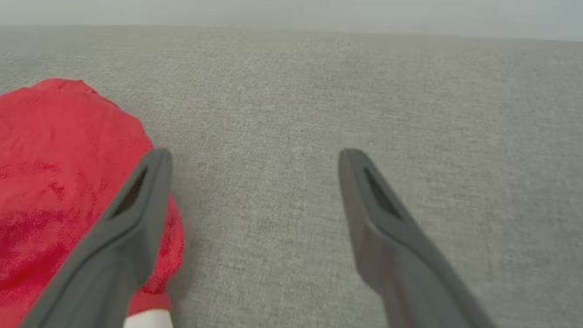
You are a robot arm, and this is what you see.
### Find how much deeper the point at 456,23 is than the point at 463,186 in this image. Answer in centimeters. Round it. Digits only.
31

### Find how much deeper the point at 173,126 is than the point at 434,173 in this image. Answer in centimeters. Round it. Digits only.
4

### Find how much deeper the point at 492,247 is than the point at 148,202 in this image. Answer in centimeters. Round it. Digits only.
12

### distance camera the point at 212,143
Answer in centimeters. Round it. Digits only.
27

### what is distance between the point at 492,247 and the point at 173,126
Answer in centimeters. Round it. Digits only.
20

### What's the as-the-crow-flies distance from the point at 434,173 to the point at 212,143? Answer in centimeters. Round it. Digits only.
13

